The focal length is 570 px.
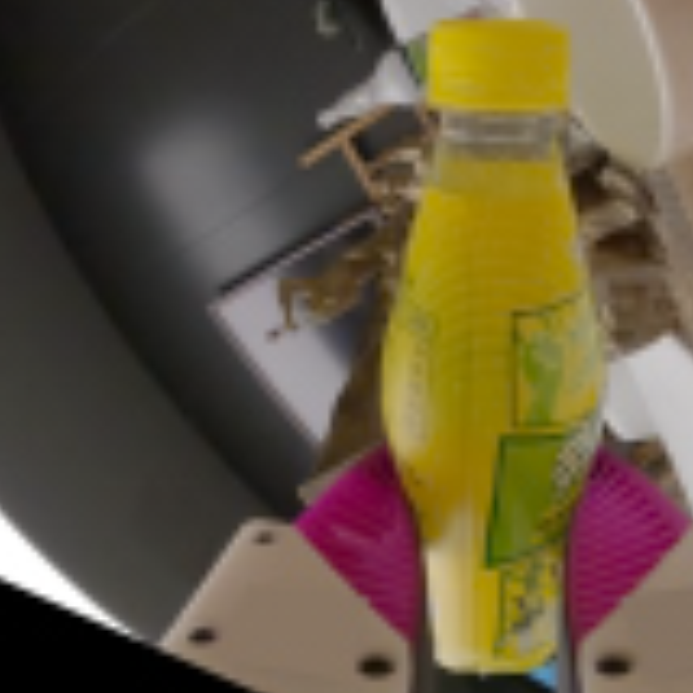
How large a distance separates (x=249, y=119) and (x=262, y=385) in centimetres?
126.7

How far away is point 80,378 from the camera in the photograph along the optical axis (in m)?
2.372

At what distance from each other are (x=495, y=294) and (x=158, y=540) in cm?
255.5

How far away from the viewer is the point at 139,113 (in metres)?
2.267

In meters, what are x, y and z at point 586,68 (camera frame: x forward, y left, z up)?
(0.131, -0.064, 0.076)

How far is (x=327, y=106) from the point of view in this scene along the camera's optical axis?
2.169 meters

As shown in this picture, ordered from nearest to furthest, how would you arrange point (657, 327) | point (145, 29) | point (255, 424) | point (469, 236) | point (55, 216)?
point (469, 236) < point (657, 327) < point (145, 29) < point (55, 216) < point (255, 424)

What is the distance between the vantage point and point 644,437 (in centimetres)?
173.4

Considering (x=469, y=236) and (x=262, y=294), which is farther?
(x=262, y=294)

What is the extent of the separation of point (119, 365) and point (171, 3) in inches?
66.07

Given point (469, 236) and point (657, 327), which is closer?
point (469, 236)

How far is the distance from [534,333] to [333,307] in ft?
1.636

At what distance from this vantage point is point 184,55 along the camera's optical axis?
6.978 ft

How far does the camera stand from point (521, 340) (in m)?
0.101

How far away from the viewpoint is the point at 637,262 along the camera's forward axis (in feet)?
1.128

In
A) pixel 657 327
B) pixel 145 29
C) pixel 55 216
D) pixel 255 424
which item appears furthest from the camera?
pixel 255 424

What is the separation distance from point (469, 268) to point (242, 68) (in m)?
2.361

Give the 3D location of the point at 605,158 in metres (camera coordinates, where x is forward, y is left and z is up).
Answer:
(0.298, -0.152, 0.110)

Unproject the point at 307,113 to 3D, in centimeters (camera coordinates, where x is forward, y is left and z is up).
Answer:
(219.2, 19.0, 93.5)

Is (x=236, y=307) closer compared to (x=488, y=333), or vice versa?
(x=488, y=333)

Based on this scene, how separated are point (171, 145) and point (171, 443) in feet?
4.650

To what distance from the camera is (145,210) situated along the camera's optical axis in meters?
2.474

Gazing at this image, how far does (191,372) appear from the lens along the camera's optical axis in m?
2.847
